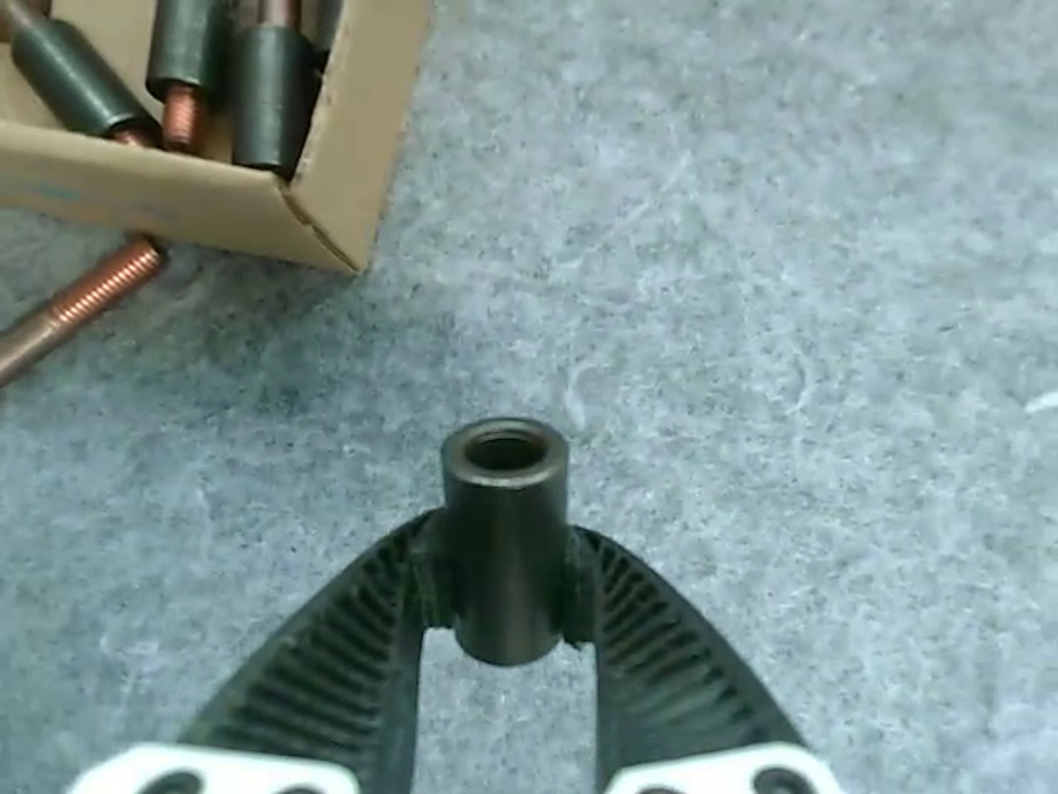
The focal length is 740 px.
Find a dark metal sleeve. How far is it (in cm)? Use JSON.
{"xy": [505, 530], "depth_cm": 10.7}
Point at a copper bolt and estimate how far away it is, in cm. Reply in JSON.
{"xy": [123, 272], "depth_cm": 17.8}
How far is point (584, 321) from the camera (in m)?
0.17
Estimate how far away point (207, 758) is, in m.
0.07
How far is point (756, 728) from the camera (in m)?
0.08
